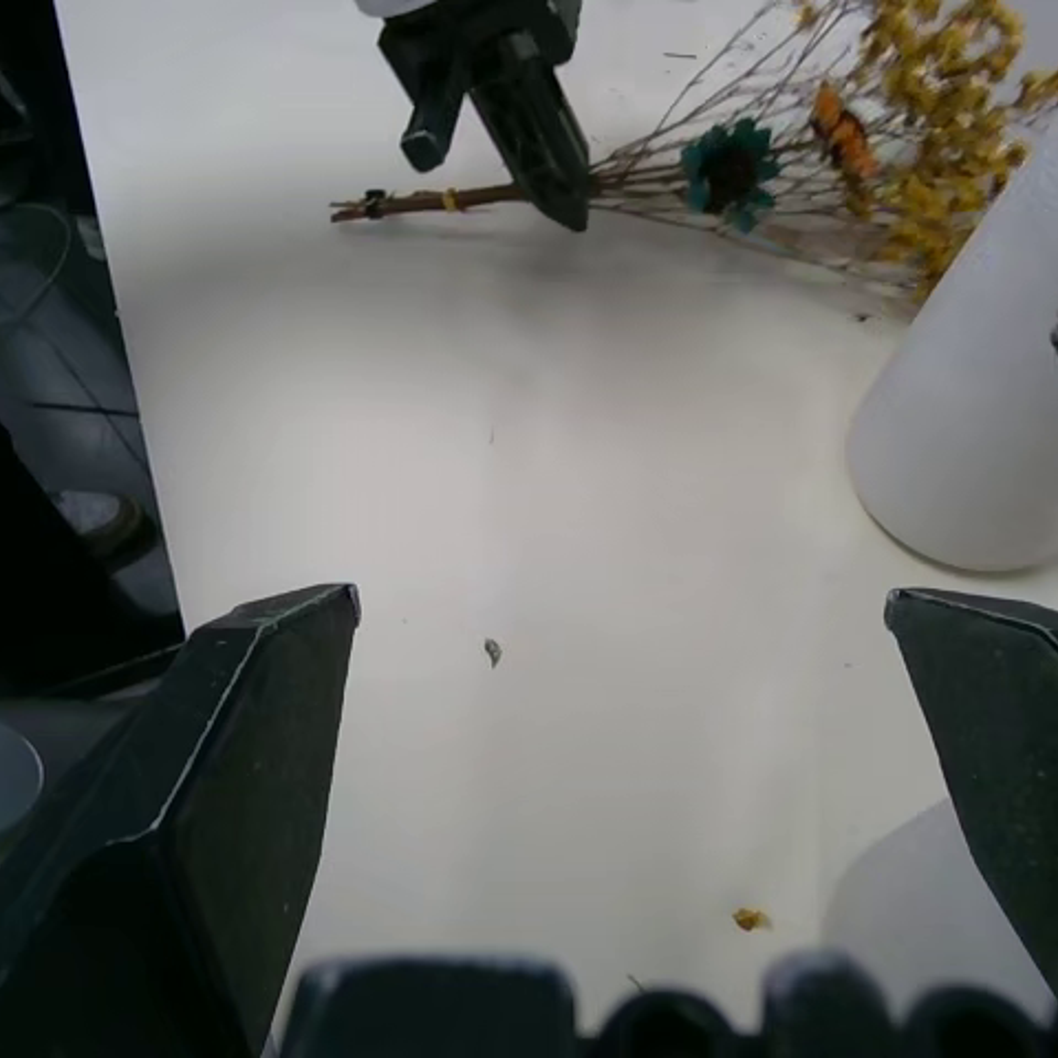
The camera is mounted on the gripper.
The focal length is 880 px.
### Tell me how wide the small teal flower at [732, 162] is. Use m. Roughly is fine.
0.04 m.

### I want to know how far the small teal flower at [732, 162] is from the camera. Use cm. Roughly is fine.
33 cm.

